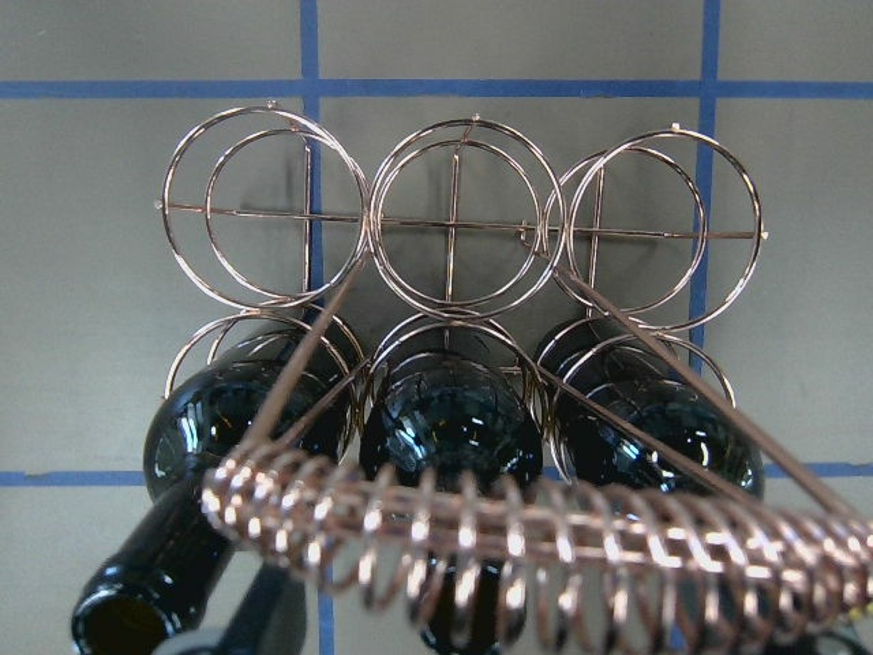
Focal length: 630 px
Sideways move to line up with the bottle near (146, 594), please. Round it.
Roughly 8 centimetres left.
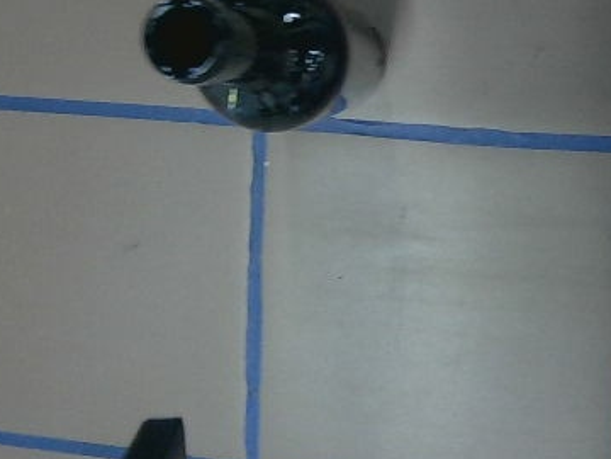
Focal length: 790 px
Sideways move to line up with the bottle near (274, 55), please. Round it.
Roughly 4 centimetres left.
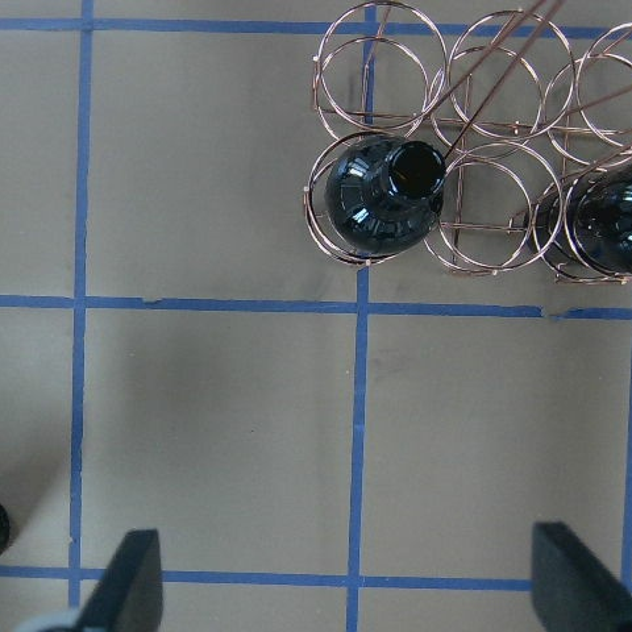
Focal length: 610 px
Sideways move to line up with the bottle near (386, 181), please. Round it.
Roughly 3 centimetres right.
